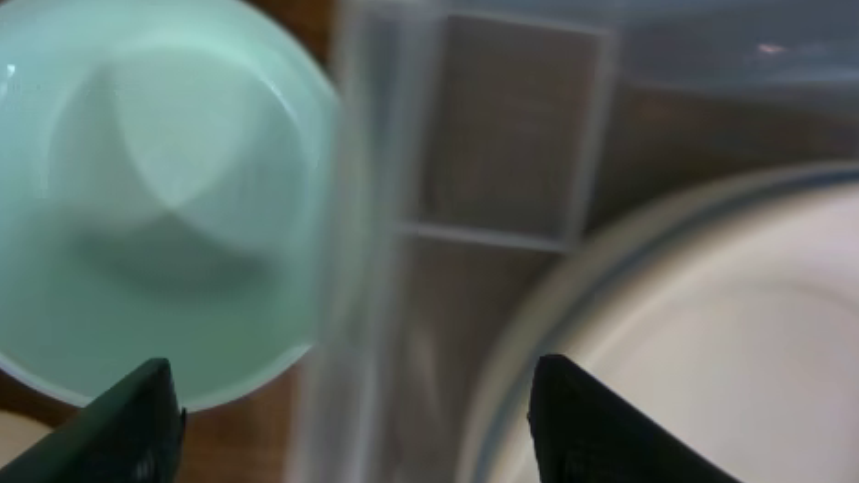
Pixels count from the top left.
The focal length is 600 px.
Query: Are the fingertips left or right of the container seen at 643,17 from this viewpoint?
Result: left
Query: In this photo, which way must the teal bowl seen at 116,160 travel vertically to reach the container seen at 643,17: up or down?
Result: up
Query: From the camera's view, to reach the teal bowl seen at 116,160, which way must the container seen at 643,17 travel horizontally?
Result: left
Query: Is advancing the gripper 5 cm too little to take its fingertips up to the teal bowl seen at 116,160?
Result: yes
